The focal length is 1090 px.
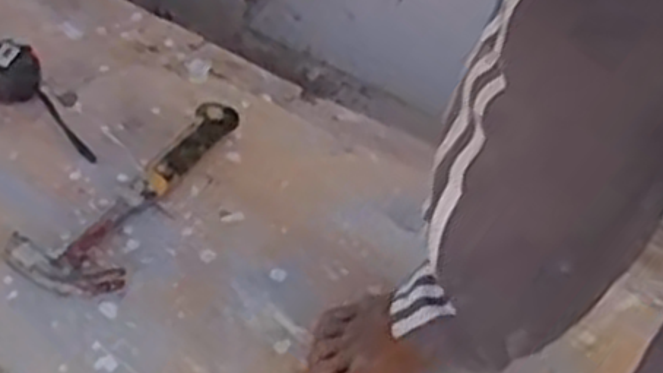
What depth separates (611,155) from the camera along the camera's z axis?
2.264 ft

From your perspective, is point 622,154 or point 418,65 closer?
point 622,154

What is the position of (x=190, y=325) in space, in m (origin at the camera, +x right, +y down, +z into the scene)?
(-0.124, 0.122, 0.949)

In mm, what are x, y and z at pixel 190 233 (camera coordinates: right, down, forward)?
(-133, 44, 1023)

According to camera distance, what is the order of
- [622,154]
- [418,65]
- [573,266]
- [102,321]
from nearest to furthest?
[622,154]
[573,266]
[102,321]
[418,65]

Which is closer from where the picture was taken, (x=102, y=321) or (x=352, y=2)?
(x=102, y=321)

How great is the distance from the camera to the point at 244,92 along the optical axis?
1.191 metres

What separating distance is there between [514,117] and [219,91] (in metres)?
0.590

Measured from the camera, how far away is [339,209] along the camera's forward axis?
1079mm

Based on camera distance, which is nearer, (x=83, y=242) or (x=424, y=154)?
(x=83, y=242)

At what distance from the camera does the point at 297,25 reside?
54.90 inches

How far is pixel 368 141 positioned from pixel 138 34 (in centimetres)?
29.5

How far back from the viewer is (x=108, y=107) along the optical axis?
1.128 m

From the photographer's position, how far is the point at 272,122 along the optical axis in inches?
45.98

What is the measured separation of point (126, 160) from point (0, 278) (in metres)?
0.194

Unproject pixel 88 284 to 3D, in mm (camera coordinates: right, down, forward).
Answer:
(-214, 86, 942)

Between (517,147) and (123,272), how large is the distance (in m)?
0.430

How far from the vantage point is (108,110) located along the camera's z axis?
1125mm

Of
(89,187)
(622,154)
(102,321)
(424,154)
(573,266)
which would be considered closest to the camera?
(622,154)

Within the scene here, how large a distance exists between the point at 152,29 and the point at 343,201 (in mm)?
331

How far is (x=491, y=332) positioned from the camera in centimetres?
83.9

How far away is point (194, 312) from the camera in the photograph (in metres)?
0.958

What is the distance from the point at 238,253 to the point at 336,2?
0.435 metres
